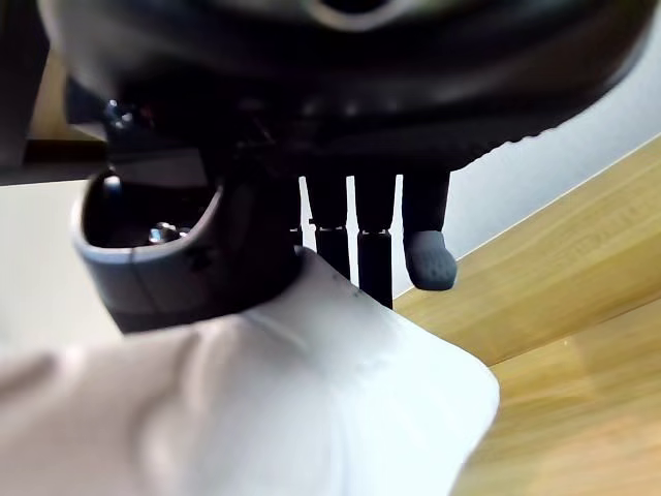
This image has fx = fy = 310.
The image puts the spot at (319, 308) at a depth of 7.3 cm.
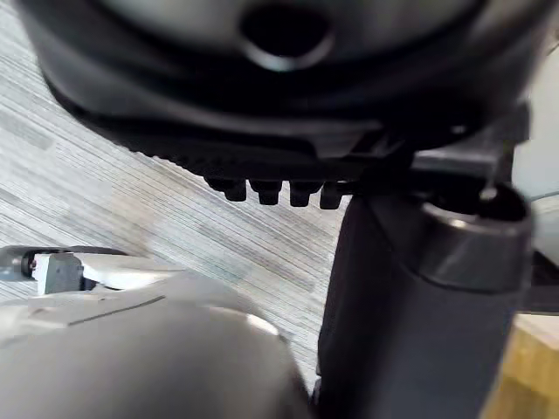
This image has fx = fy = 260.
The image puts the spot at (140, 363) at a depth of 8.9 cm.
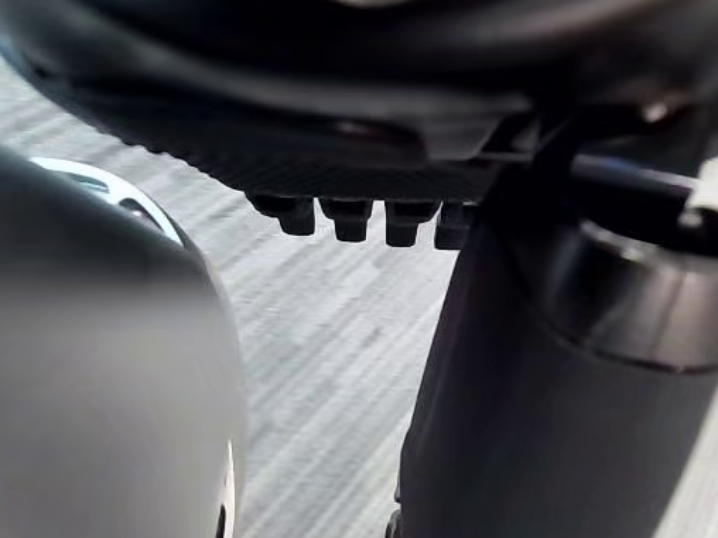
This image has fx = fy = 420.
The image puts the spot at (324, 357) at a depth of 57.4 cm.
